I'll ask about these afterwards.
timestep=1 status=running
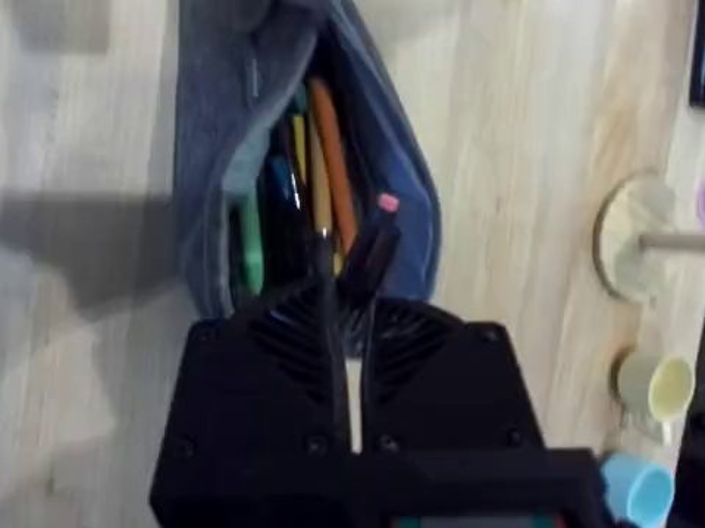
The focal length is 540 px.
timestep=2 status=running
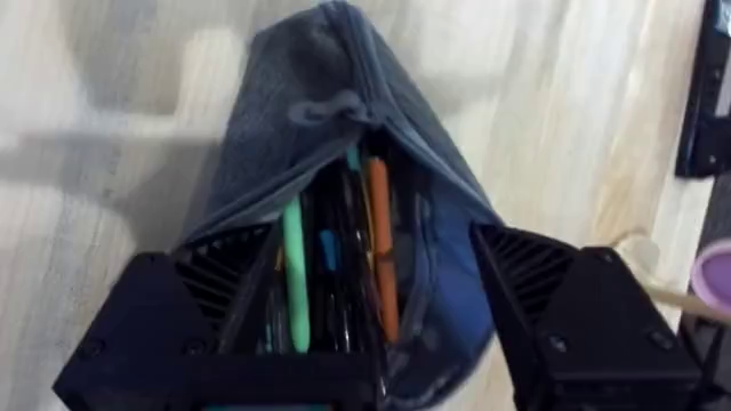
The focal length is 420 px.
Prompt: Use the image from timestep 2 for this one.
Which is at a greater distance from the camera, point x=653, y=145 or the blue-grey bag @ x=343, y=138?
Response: Point x=653, y=145

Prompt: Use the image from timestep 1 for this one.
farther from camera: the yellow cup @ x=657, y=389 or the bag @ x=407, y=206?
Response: The yellow cup

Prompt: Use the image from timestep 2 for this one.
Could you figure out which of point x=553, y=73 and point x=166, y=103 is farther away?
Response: Point x=553, y=73

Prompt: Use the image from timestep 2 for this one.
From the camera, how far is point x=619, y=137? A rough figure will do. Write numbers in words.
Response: Fifteen inches

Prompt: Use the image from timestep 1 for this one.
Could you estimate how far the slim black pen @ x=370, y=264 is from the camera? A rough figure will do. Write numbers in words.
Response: Seven inches

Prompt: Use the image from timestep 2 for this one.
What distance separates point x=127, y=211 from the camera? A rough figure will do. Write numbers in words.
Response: Nine inches

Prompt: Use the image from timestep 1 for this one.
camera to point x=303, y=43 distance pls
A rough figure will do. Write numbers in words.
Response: Nine inches

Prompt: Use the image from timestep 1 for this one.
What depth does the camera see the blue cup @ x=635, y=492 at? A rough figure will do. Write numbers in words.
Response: Eighteen inches

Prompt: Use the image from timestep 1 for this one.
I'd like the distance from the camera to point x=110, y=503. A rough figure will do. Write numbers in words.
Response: Twelve inches

